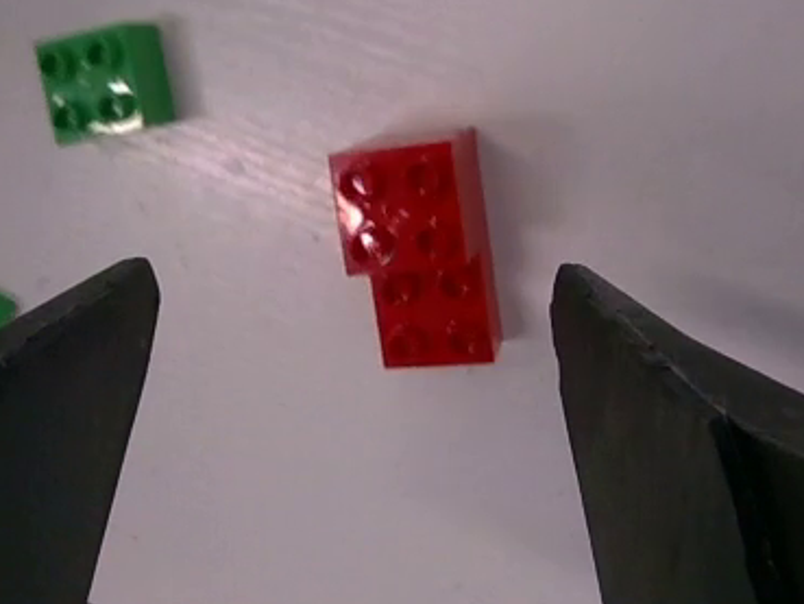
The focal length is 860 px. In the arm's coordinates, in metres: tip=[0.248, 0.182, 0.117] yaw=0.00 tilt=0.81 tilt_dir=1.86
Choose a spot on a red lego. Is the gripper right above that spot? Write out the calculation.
Red lego: pixel (419, 249)
Going straight down, the gripper lands at: (434, 224)
Offset right in the image ~ -0.003 m
Offset up in the image ~ -0.006 m
Image right, in the arm's axes = (cos(yaw), sin(yaw)) = (cos(0.00), sin(0.00)) = (1.000, 0.000)
Image up, in the arm's axes = (-sin(yaw), cos(yaw)) = (0.000, 1.000)
Move = offset right * image right + offset up * image up = -0.003 * (1.000, 0.000) + (-0.006) * (0.000, 1.000) = (-0.003, -0.006) m
Target = tip + move = (0.248, 0.182) + (-0.003, -0.006) = (0.245, 0.176) m
Distance to move = sqrt((-0.003)**2 + (-0.006)**2) = 0.007 m
Lined up (within 0.02 m)? 0.007 < 0.02, so yes
